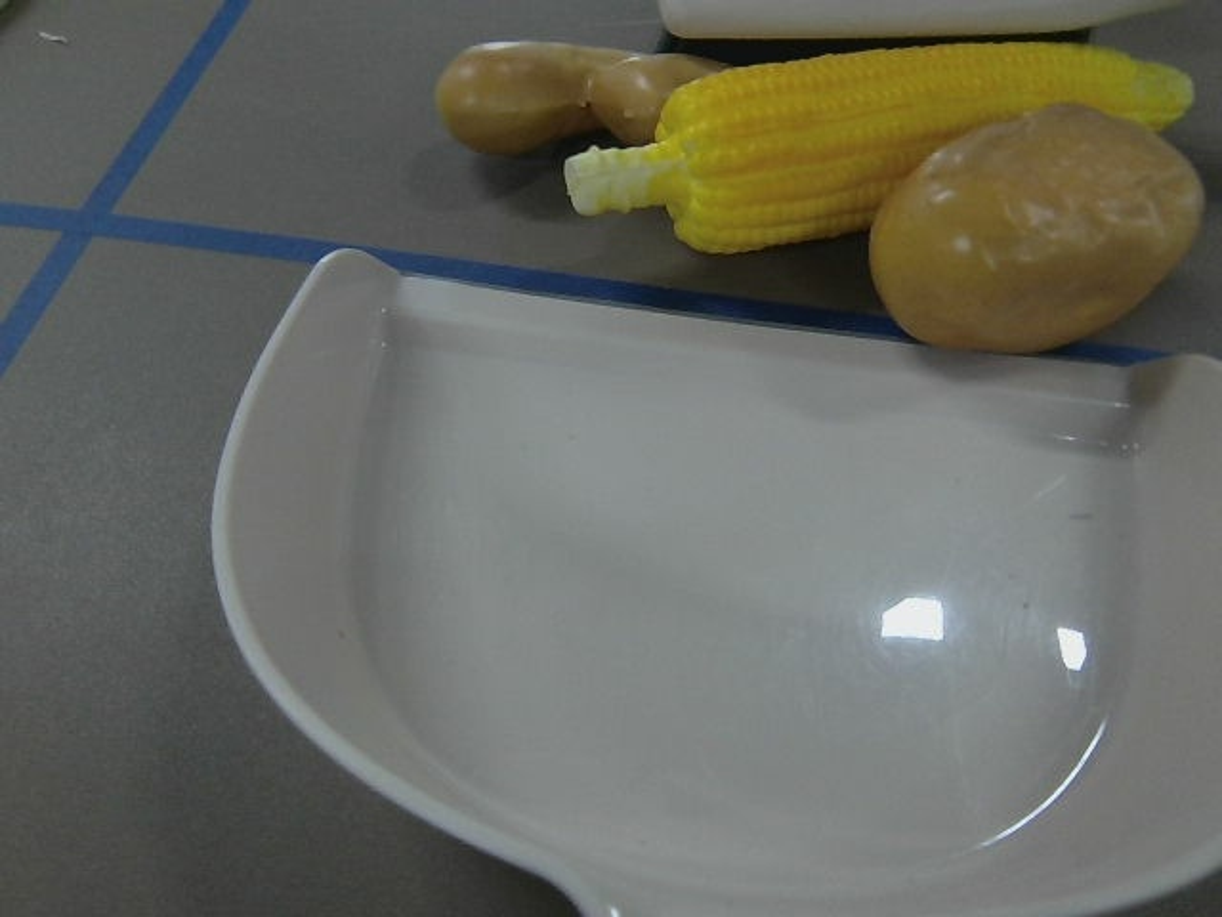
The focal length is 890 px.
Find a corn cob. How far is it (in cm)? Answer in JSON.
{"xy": [770, 153], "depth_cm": 24.7}
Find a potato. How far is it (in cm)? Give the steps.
Pixel: (1045, 220)
Opposite edges: (1001, 123), (1073, 341)
Apparent span = √((1073 − 1001)² + (341 − 123)²) = 230 px
Actual span ≈ 6.0 cm
Distance = focal length × actual span / apparent span = 890 × 6.0 / 230 = 23.2 cm
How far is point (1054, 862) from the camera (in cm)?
17.4
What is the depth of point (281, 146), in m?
0.308
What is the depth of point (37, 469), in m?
0.237
